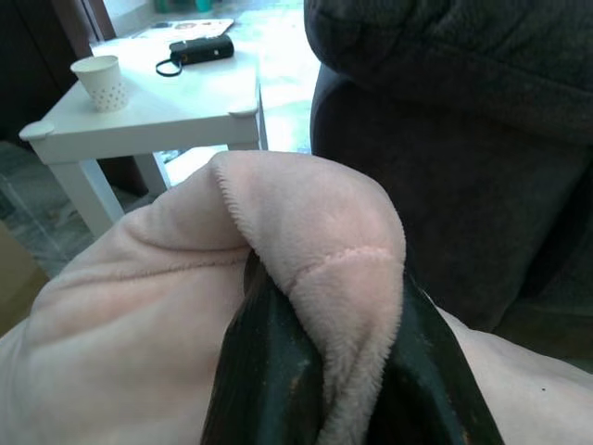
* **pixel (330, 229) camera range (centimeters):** 6.1
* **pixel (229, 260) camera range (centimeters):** 10.6
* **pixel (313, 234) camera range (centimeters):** 6.1
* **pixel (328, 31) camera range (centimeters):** 23.5
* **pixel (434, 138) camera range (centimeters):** 28.0
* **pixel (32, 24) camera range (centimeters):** 81.2
